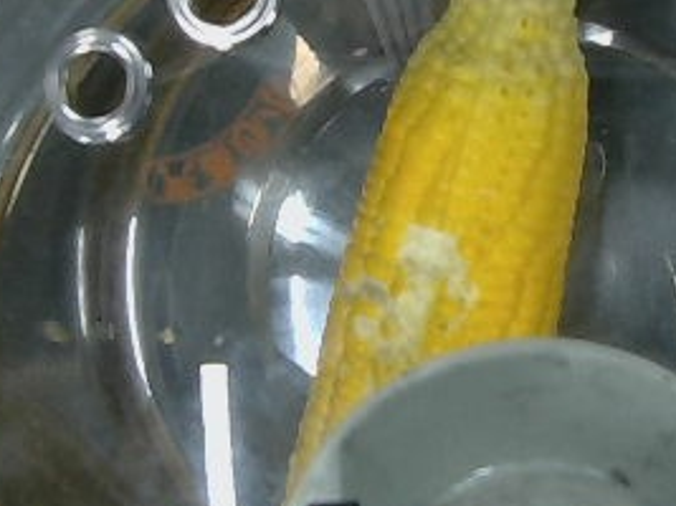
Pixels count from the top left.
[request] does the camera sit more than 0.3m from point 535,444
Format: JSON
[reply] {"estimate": false}
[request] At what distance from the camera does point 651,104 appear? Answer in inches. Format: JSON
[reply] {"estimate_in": 10.6}
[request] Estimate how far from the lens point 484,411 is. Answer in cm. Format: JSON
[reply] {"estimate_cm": 15.1}
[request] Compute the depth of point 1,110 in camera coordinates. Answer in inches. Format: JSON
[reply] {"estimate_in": 8.2}
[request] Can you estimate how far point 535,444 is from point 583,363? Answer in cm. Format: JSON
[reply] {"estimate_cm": 1.3}
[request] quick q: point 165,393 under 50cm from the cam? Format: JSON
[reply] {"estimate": true}
